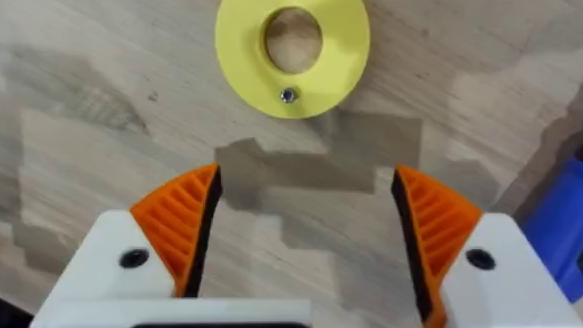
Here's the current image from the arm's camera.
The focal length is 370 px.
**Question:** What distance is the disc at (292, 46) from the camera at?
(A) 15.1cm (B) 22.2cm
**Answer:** (B)

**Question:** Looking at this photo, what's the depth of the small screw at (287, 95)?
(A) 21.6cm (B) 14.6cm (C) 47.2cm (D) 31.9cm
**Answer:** (A)

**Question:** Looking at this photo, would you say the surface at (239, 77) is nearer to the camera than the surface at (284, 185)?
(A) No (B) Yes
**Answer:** (B)

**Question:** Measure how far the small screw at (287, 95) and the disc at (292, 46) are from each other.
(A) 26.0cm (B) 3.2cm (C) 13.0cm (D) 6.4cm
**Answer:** (B)

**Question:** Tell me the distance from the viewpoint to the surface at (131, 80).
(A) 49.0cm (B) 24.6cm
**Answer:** (B)

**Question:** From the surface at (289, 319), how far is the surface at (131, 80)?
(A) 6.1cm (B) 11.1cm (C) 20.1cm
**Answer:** (C)

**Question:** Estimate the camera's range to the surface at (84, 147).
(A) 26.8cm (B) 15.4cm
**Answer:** (A)

